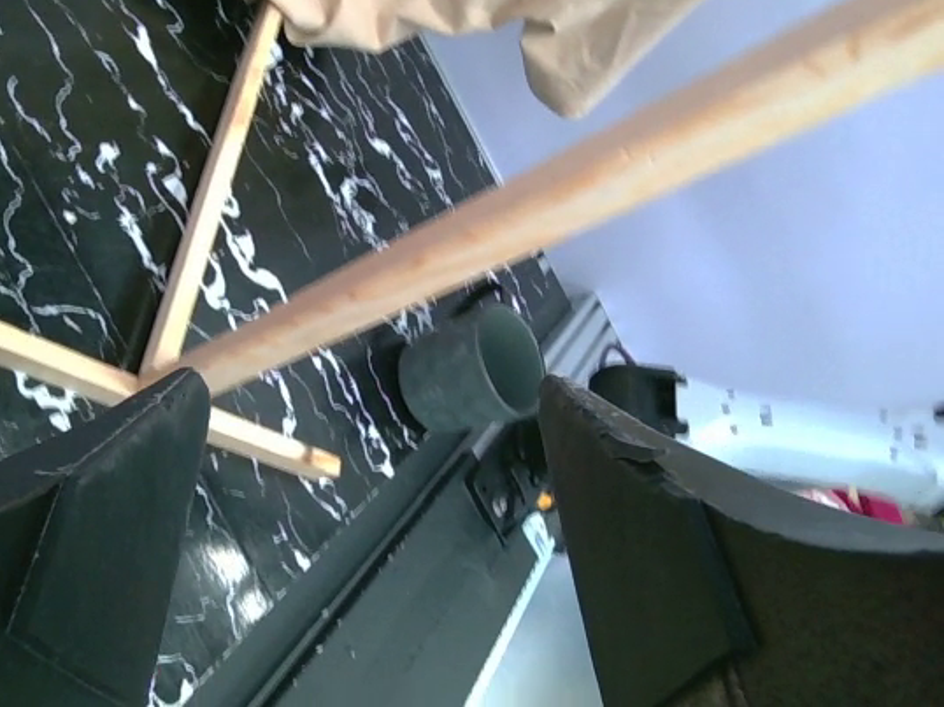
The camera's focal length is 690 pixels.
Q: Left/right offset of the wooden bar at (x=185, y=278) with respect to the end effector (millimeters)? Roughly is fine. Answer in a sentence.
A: The arm's lateral step to align the jaws with the wooden bar at (x=185, y=278) is 113 millimetres to the left.
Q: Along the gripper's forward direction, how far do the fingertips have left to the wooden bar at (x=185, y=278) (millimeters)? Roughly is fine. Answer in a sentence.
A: The along-axis distance from the fingertips to the wooden bar at (x=185, y=278) works out to 175 millimetres.
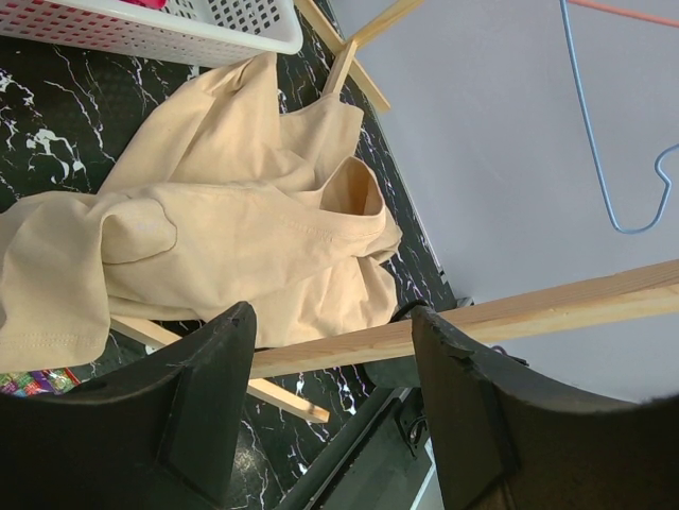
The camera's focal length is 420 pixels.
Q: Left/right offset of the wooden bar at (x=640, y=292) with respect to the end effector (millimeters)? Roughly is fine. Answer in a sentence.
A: The arm's lateral step to align the jaws with the wooden bar at (x=640, y=292) is 130 millimetres to the right.
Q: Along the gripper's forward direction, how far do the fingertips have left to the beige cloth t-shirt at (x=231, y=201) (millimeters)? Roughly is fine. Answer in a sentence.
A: The along-axis distance from the fingertips to the beige cloth t-shirt works out to 194 millimetres.
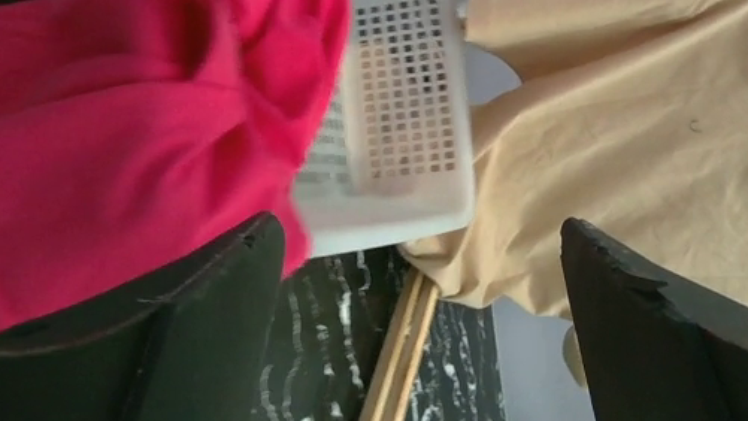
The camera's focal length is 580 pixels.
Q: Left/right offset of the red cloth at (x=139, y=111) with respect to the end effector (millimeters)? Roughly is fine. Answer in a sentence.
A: The arm's lateral step to align the jaws with the red cloth is 101 millimetres to the left.
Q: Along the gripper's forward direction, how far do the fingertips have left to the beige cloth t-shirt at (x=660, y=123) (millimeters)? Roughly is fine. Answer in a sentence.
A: The along-axis distance from the fingertips to the beige cloth t-shirt works out to 276 millimetres.
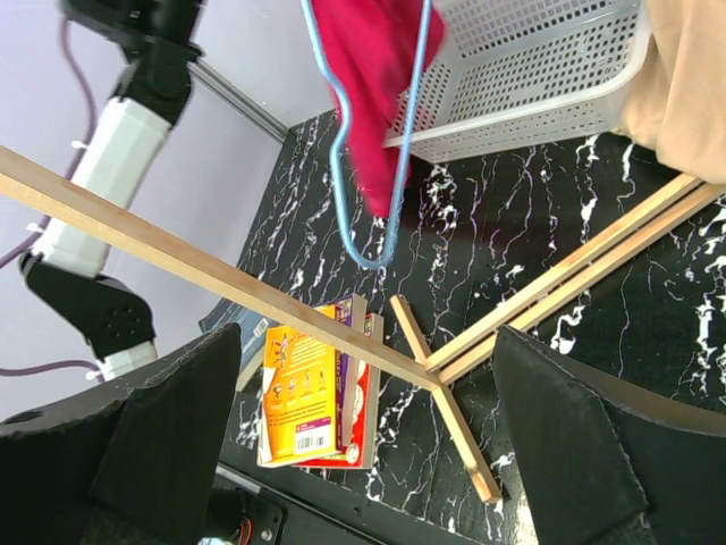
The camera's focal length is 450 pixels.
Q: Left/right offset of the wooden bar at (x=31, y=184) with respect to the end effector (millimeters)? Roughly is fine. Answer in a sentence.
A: The arm's lateral step to align the jaws with the wooden bar at (x=31, y=184) is 174 millimetres to the left.
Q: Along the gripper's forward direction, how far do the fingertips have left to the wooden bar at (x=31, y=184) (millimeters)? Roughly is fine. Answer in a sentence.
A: The along-axis distance from the fingertips to the wooden bar at (x=31, y=184) works out to 105 millimetres.
